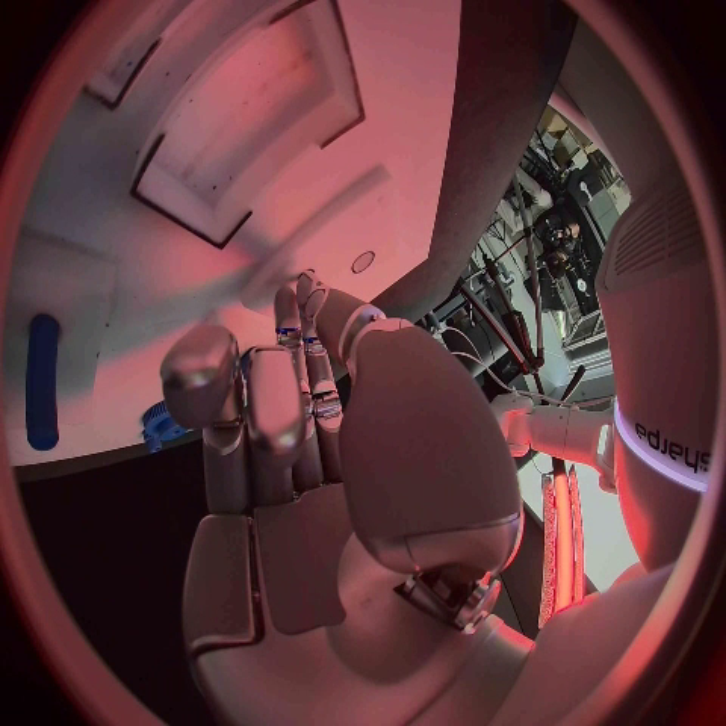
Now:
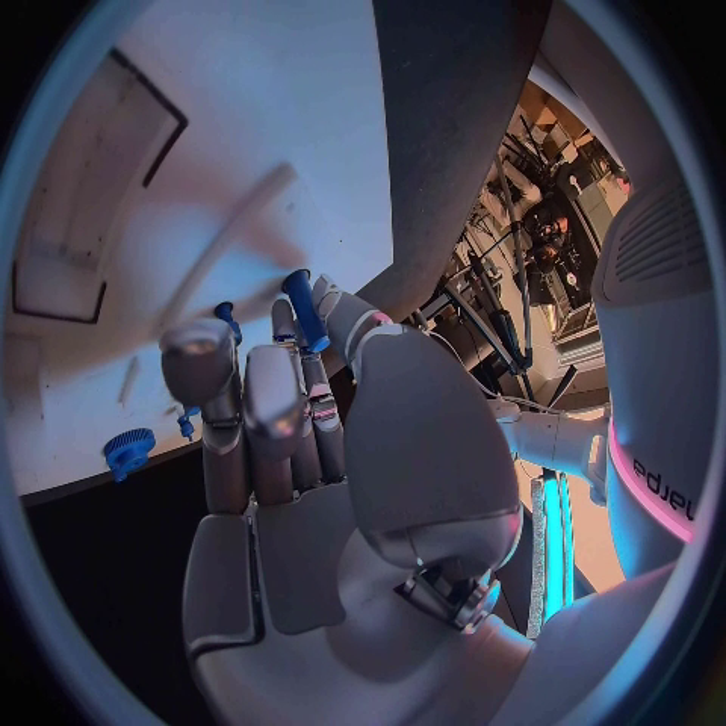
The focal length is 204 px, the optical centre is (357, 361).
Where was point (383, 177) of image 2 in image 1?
[436, 184]
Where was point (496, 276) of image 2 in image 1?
[508, 280]
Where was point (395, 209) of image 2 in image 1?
[438, 211]
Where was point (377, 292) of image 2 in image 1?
[405, 286]
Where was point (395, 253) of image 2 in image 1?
[431, 249]
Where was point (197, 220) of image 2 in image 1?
[313, 190]
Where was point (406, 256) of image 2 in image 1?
[436, 253]
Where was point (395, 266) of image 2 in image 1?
[427, 262]
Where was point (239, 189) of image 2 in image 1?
[349, 175]
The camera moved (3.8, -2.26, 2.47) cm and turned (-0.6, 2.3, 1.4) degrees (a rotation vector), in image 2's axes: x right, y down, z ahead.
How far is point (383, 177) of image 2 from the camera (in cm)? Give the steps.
Same point in image 1: (436, 184)
Lens distortion: too large to triangulate
Depth ~ 10.8 cm
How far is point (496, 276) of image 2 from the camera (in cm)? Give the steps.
Same point in image 1: (508, 280)
Lens distortion: too large to triangulate
Depth ~ 123.9 cm
